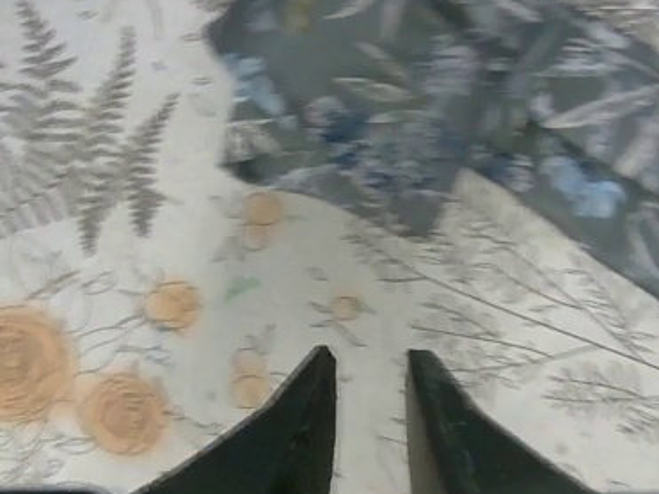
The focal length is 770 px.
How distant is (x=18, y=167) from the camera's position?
0.880 ft

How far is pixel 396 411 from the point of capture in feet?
0.830

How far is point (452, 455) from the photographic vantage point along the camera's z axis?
0.293 feet

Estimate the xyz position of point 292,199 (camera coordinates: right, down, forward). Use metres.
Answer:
(-0.012, -0.016, 0.261)

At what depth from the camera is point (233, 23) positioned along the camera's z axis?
0.747ft

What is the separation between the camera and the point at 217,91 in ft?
0.871

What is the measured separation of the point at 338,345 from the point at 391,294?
0.97 inches

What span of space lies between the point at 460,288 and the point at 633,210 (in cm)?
6.2

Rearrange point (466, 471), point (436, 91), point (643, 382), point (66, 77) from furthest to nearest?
point (66, 77) > point (643, 382) > point (436, 91) > point (466, 471)

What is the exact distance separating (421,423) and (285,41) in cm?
14.2

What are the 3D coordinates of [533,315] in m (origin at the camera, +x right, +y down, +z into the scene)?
(0.068, 0.023, 0.252)

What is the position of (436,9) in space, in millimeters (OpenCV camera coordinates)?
(28, -62, 203)

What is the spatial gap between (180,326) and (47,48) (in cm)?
10.6

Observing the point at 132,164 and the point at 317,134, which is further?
the point at 132,164

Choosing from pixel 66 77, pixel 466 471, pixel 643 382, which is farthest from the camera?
pixel 66 77

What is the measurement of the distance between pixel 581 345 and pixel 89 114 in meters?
0.183

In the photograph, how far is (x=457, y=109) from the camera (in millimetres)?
213

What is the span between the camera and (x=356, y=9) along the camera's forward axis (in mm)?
207

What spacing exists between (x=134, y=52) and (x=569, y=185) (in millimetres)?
153

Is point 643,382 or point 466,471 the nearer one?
point 466,471

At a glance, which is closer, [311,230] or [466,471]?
[466,471]

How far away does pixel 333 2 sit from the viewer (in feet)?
0.691

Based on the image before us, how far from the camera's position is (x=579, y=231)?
24.9cm
